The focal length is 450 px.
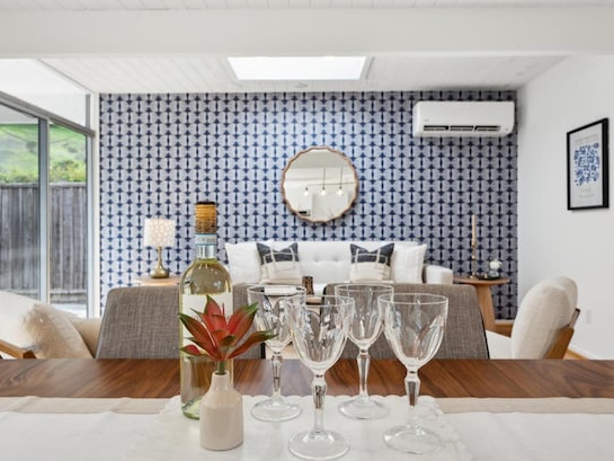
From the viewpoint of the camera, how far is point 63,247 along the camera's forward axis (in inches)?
179

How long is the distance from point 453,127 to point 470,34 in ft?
5.53

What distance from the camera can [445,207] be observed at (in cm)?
503

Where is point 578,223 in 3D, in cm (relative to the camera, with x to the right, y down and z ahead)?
(231, -6, 383)

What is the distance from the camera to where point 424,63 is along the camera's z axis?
13.4ft

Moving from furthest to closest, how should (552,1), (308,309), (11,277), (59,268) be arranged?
(59,268) > (11,277) > (552,1) > (308,309)

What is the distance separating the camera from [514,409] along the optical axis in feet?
2.32

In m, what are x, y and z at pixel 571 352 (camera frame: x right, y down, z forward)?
(2.30, 1.06, 3.93)

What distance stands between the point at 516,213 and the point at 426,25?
8.85 feet

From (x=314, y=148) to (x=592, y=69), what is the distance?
8.68ft

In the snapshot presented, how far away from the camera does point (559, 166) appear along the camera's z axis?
4.13 meters

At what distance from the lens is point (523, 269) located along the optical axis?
16.1ft

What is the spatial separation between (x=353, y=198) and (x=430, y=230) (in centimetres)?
94

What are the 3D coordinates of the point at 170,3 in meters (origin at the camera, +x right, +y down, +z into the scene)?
(-0.92, -1.53, 3.05)

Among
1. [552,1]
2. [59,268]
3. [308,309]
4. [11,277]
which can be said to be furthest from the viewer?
[59,268]

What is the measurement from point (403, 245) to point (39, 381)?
4186 mm

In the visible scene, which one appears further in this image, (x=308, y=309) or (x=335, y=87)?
(x=335, y=87)

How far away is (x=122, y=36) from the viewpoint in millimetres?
3170

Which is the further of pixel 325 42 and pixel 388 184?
pixel 388 184

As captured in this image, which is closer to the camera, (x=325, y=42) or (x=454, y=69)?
(x=325, y=42)

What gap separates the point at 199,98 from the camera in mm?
5058

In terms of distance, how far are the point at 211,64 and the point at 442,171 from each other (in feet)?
8.81

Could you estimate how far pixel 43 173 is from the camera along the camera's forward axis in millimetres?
4116
